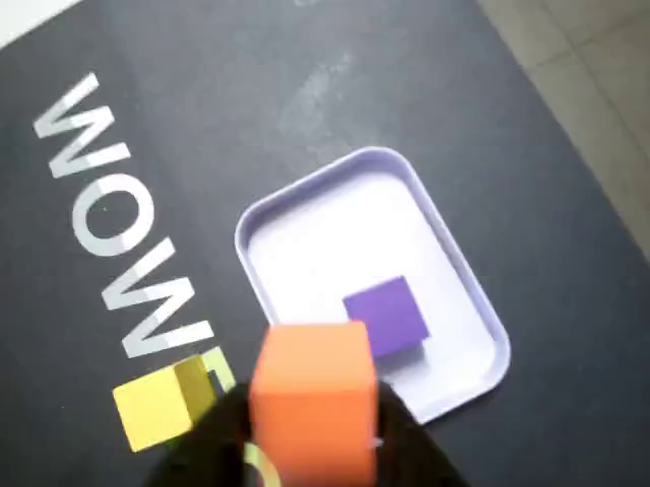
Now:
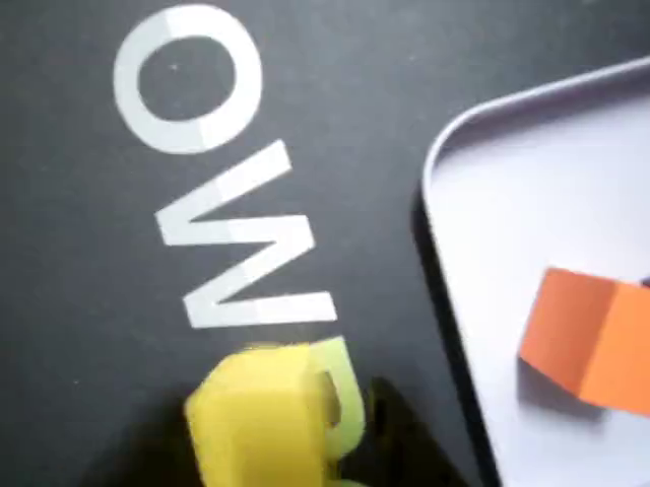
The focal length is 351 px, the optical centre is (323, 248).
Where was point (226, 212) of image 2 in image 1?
[142, 284]
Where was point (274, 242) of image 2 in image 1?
[171, 296]
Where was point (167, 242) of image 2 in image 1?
[109, 308]
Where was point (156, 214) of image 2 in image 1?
[102, 293]
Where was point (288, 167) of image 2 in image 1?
[174, 251]
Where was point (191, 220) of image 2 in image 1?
[122, 292]
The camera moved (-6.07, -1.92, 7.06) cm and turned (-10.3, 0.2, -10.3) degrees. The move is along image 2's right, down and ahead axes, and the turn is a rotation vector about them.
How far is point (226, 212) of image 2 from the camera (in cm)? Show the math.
Same point in image 1: (142, 284)
Lens distortion: small
Without the rotation = (142, 284) rotated by (10.3, -0.2, 10.3) degrees = (141, 188)
Shift in x = 141 - 226 = -85 px
Pixels from centre = 141 - 323 = -182 px
Depth = (focal length * move right - pixels from centre * move ahead) / shift = (351 * (-6.07) - (-182) * 7.06) / (-85) = (-2130.57 - (-1284.92)) / (-85) = -845.65 / (-85) = 9.9 cm
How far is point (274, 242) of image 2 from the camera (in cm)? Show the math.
Same point in image 1: (171, 296)
Lens distortion: small
Without the rotation = (171, 296) rotated by (10.3, -0.2, 10.3) degrees = (169, 205)
Shift in x = 169 - 274 = -105 px
Pixels from centre = 169 - 323 = -154 px
Depth = (focal length * move right - pixels from centre * move ahead) / shift = (351 * (-6.07) - (-154) * 7.06) / (-105) = (-2130.57 - (-1087.24)) / (-105) = -1043.33 / (-105) = 9.9 cm
